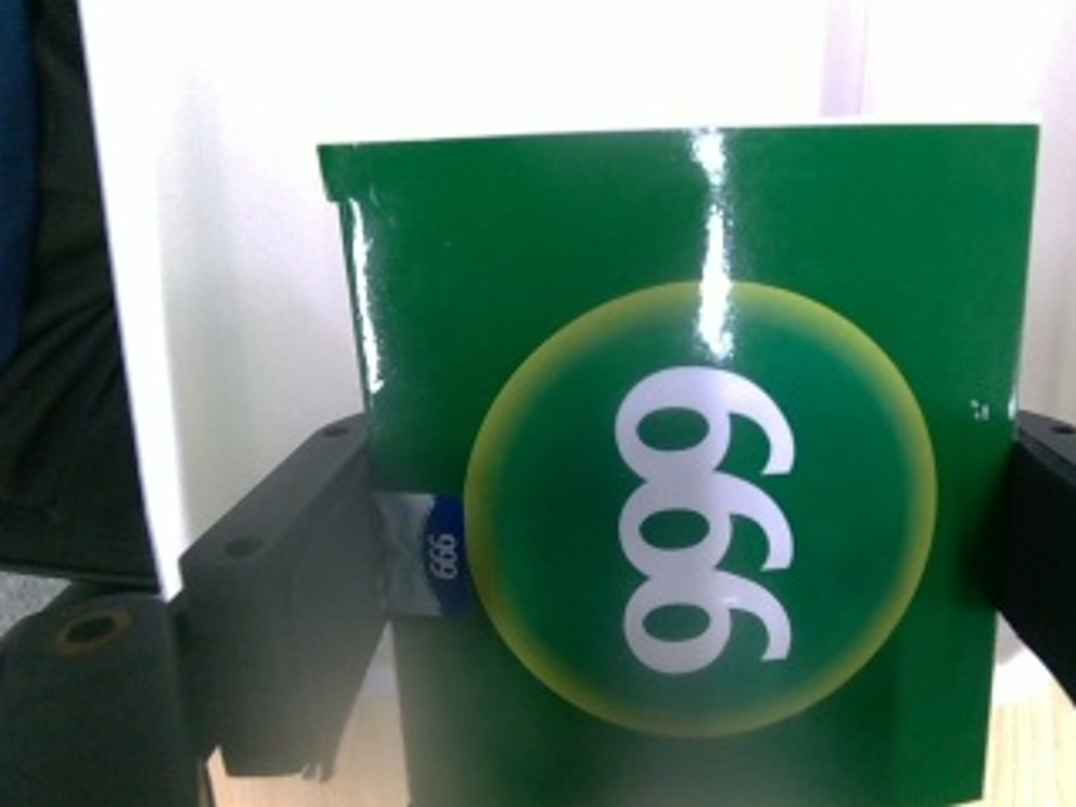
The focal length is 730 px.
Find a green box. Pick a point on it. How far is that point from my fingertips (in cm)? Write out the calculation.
Where the fingertips would meet: pixel (682, 445), depth ≈ 11.2 cm
Green box: pixel (687, 317), depth ≈ 7.6 cm
Forward = object depth − fingertip depth = 7.6 − 11.2 = -3.6 cm
Right of the fingertips ≈ -0.2 cm
Down from the fingertips ≈ -1.5 cm
Straight-line distance = √(forward² + right² + down²) = √((-3.6)² + (-0.2)² + (-1.5)²) = 3.9 cm
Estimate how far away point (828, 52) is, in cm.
24.7
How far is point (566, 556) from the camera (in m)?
0.082
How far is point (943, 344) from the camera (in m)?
0.079
